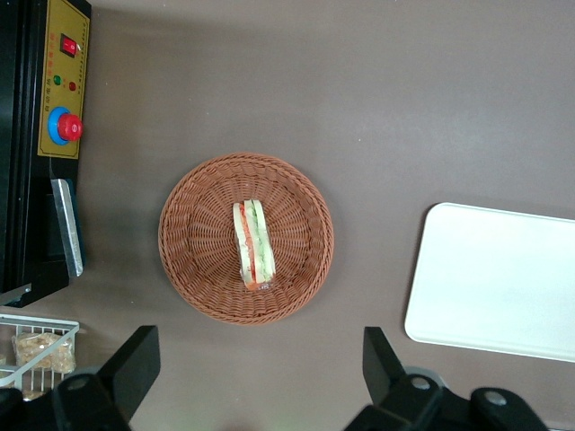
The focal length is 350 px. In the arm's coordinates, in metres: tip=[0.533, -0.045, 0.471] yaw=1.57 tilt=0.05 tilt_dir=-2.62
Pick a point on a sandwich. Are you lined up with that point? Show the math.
Sandwich: at (252, 244)
Spot straight below the gripper: (288, 219)
Gap right in the image ~ -0.053 m
Gap up in the image ~ -0.030 m
Image right, in the arm's axes = (cos(yaw), sin(yaw)) = (cos(1.57), sin(1.57)) = (0.001, 1.000)
Image up, in the arm's axes = (-sin(yaw), cos(yaw)) = (-1.000, 0.001)
Move = gap right * image right + gap up * image up = -0.053 * (0.001, 1.000) + (-0.030) * (-1.000, 0.001) = (0.030, -0.053) m
Target = tip + move = (0.533, -0.045) + (0.030, -0.053) = (0.563, -0.098) m
Distance to move = sqrt(0.030**2 + (-0.053)**2) = 0.061 m
Lined up (within 0.02 m)? 0.061 >= 0.02, so no
